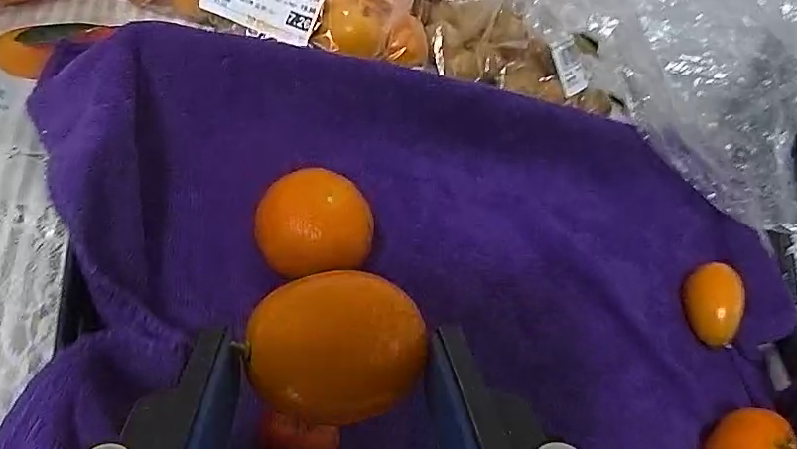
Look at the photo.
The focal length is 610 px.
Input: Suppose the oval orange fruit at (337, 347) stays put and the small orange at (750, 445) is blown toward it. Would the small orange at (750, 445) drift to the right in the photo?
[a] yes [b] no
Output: b
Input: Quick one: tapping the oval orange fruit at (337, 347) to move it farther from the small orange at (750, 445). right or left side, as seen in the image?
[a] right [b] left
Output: a
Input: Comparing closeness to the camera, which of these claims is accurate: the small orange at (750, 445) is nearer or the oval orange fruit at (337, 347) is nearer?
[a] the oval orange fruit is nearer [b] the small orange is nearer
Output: a
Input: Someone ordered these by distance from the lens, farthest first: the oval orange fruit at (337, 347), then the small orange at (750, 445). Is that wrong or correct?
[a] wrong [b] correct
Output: a
